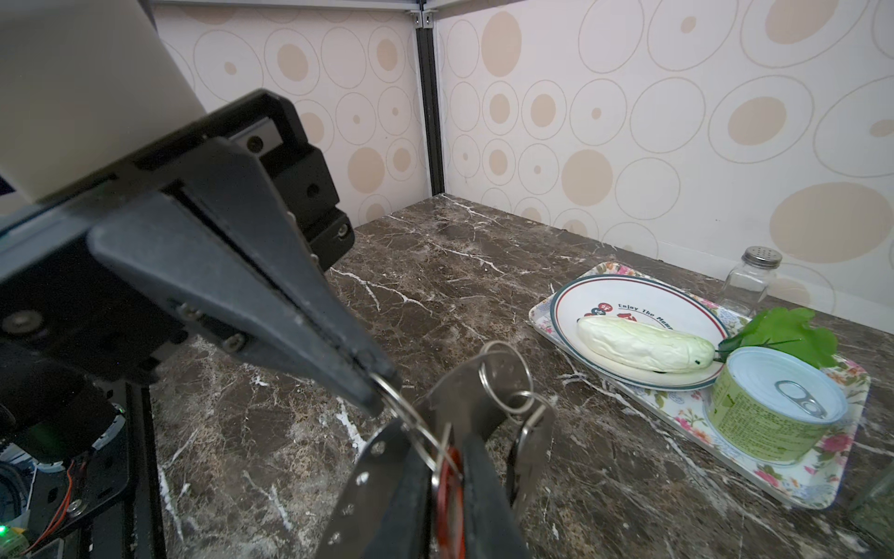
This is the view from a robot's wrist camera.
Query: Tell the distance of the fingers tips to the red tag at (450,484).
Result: About 1.8 centimeters
